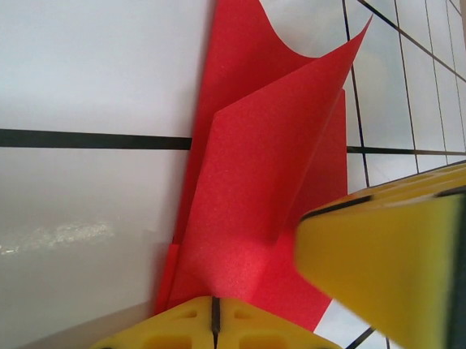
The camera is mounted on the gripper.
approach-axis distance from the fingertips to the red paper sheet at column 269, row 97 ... 4.1cm
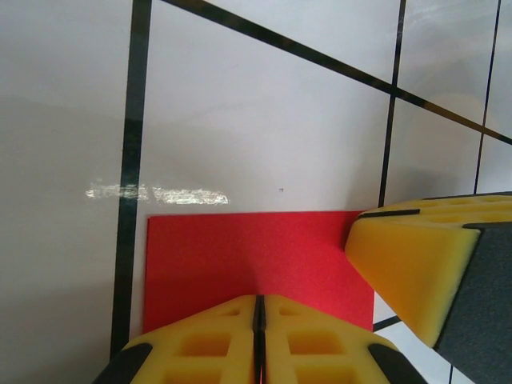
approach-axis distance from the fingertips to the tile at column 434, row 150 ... 7.8cm
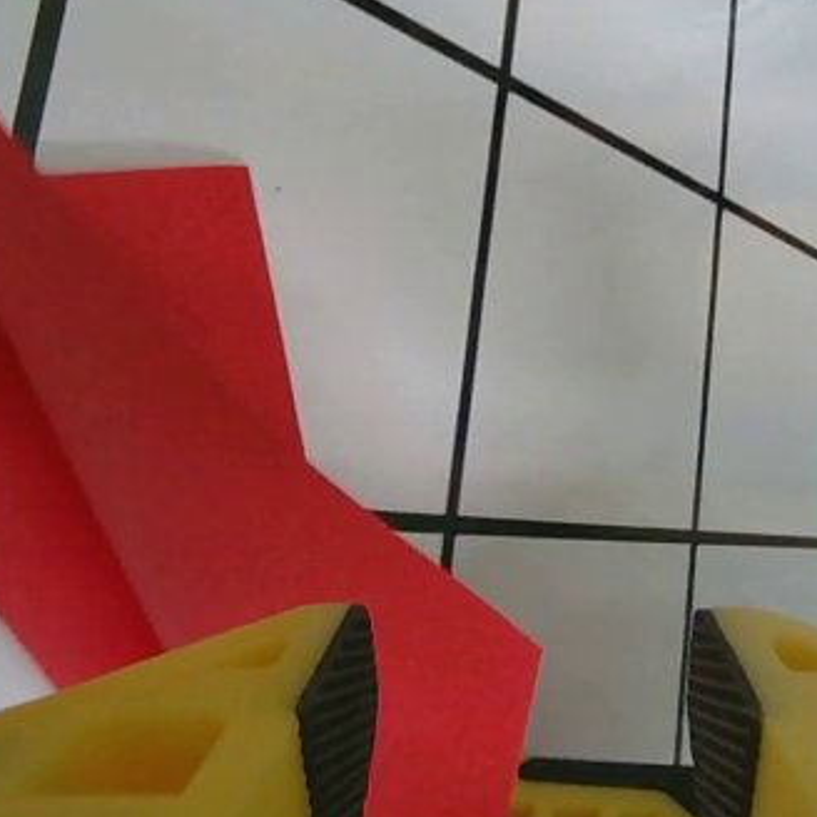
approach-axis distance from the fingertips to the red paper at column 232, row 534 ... 5.1cm
